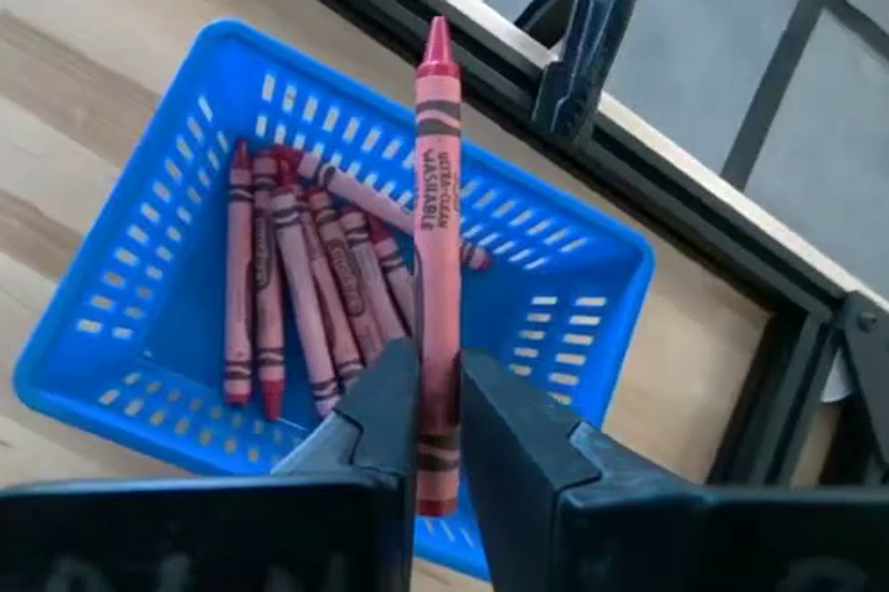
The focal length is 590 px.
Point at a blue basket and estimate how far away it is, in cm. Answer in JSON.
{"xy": [119, 366], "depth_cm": 18.0}
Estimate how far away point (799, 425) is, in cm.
24.1
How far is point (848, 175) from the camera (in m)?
1.452
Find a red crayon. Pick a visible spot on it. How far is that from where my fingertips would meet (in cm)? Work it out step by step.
Where the fingertips would meet: at (453, 366), depth ≈ 10.9 cm
Red crayon: at (238, 243), depth ≈ 19.8 cm
Ahead = object depth − fingertip depth = 19.8 − 10.9 = 8.9 cm
Right of the fingertips ≈ -6.4 cm
Down from the fingertips ≈ -2.6 cm
Total distance = √(ahead² + right² + down²) = √(8.9² + (-6.4)² + (-2.6)²) = 11.3 cm
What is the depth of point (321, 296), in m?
0.204
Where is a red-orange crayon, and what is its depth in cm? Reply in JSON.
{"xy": [440, 72], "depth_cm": 10.3}
